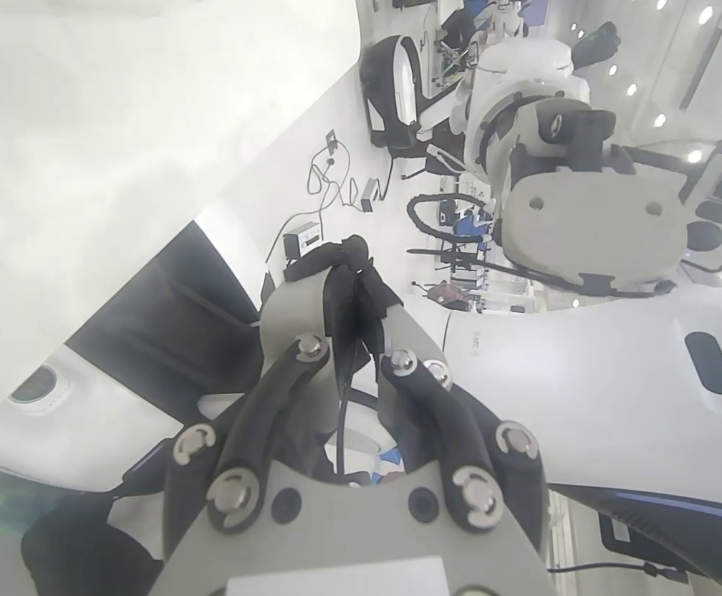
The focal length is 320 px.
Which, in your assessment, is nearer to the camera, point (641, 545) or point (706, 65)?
point (641, 545)

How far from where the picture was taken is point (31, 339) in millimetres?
201

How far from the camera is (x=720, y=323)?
0.334 m

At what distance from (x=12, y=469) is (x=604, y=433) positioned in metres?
0.814

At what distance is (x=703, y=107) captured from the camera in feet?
12.619

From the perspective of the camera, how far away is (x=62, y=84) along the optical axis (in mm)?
191

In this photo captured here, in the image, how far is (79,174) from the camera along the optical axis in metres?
0.208

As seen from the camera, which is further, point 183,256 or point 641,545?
point 183,256

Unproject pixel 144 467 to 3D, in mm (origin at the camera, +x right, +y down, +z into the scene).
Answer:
(-421, 325, 649)

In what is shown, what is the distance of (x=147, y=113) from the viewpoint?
242mm

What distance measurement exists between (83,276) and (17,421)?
42.2cm

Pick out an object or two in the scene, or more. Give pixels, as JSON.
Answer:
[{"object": "black zip tie", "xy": [341, 422]}]

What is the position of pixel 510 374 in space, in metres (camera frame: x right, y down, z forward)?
(0.178, 0.088, 0.384)

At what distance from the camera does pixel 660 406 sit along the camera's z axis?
1.052ft

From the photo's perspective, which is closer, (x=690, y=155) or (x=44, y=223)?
(x=690, y=155)

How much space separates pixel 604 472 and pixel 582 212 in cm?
34.5

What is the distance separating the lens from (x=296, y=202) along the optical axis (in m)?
1.559

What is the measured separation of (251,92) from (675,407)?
540 millimetres
